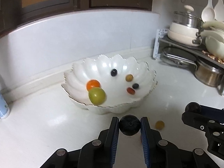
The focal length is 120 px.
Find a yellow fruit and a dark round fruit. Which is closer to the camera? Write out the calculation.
Yellow fruit: pixel (159, 124), depth ≈ 27.8 cm
Dark round fruit: pixel (129, 127), depth ≈ 11.5 cm
Comparison: 11.5 < 27.8
Answer: dark round fruit
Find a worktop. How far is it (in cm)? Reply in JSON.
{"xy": [33, 133], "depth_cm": 23.2}
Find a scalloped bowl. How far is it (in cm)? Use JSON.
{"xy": [76, 72], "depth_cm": 38.3}
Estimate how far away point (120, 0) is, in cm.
44.6
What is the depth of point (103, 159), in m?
0.066
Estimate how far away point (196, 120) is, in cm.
12.6
